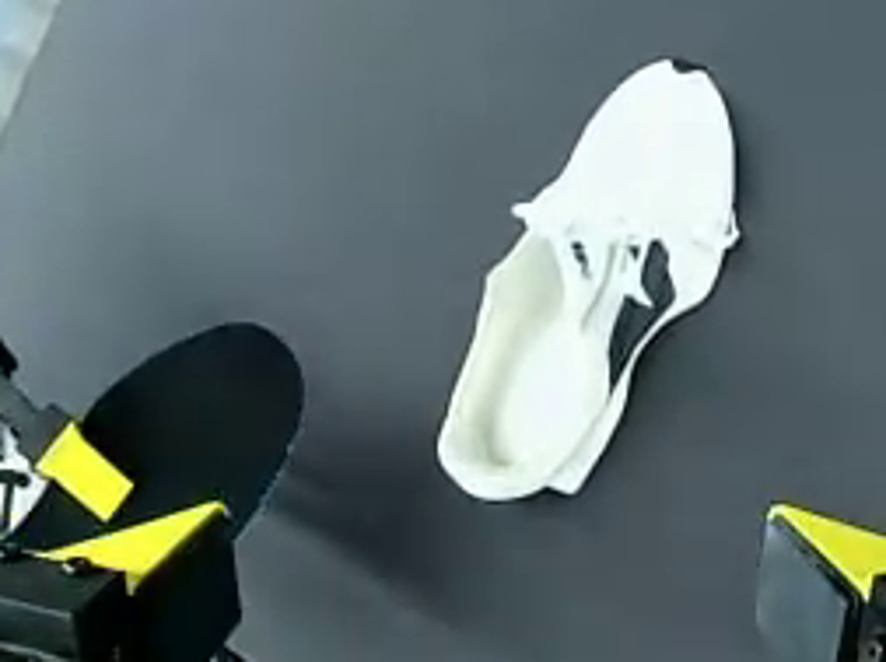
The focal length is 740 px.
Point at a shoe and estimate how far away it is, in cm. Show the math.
Location: (632, 232)
Opposite edges: (458, 486), (717, 94)
Apparent size = √((717 - 458)² + (486 - 94)²) = 470 px
Physical size ≈ 27.7 cm
Depth = focal length × physical size / apparent size = 740 × 27.7 / 470 = 43.6 cm
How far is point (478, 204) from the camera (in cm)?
52.1
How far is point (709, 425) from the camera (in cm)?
44.6
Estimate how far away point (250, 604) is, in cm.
53.8
